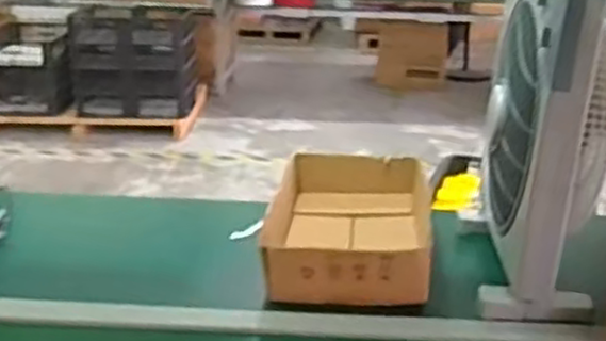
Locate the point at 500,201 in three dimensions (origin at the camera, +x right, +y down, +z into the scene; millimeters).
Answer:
(261, 42, 1035)

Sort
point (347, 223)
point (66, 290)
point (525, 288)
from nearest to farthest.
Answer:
point (525, 288) → point (66, 290) → point (347, 223)

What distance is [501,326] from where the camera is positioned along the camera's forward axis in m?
0.983

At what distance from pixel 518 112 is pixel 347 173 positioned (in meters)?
0.447

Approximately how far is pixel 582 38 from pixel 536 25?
85 millimetres

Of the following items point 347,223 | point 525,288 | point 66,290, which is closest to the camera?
point 525,288

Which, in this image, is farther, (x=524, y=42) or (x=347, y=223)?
(x=347, y=223)

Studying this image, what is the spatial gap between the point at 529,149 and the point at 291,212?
18.58 inches

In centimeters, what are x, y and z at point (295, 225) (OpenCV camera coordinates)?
(-1.1, 8.7, 125.6)

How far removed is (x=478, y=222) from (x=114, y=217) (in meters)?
0.573

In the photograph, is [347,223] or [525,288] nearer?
[525,288]

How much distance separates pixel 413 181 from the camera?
1.337 metres

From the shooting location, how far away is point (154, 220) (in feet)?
4.173

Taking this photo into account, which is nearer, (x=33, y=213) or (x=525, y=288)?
(x=525, y=288)

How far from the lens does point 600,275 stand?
980mm

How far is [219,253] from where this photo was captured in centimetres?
121.9

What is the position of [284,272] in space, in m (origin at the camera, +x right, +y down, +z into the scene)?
(-0.023, 0.129, 1.006)

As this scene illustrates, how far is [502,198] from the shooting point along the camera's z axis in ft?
3.369

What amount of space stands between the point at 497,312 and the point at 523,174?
0.182 m

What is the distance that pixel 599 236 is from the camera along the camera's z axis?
0.982m

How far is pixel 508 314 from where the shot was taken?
3.241 ft

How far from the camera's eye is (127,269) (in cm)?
118.5

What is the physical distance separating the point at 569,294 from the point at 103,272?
65.4 cm
